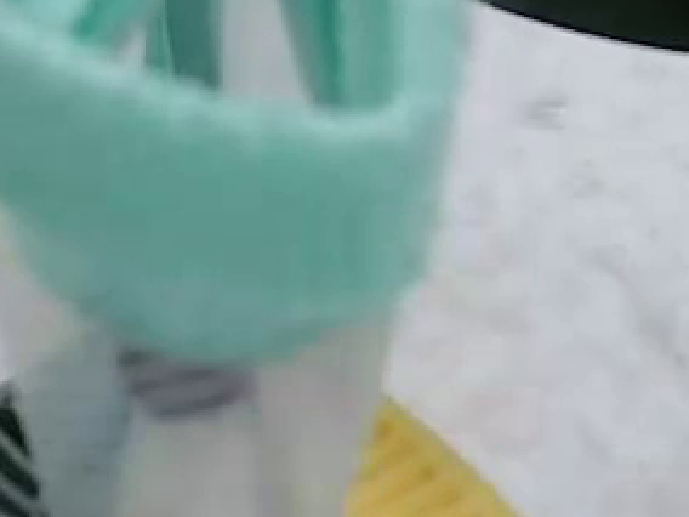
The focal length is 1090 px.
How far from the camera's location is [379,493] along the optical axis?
0.111 m

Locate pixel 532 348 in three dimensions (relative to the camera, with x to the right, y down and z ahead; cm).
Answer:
(4.6, 2.2, 28.3)

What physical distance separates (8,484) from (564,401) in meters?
0.189

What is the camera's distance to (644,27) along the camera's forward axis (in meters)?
0.096

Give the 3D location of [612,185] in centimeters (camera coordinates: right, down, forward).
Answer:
(7.3, -2.0, 31.2)

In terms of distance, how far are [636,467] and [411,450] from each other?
15.9 cm

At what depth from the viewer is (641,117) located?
32.6 centimetres

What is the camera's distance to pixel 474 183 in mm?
316

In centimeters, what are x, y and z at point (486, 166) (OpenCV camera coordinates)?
(4.0, -2.7, 31.9)

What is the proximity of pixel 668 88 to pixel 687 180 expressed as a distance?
0.036 metres

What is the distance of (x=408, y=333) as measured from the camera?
11.36 inches

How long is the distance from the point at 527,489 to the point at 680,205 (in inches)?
3.69

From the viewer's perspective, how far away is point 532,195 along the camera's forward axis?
1.025 feet

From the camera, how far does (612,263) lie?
29.7 centimetres

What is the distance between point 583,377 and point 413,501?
176mm

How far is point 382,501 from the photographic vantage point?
0.109 m

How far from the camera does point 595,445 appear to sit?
0.267 metres
